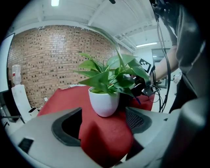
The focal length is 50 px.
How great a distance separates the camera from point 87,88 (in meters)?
0.511

